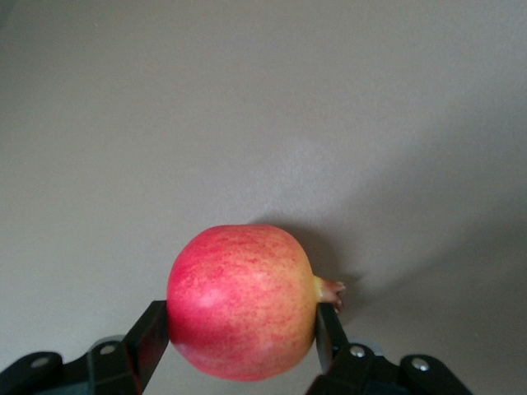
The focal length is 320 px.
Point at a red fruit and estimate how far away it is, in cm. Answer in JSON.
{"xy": [244, 294], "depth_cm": 12.9}
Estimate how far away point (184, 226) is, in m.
0.224
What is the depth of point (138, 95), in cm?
23.9
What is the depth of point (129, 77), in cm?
24.2
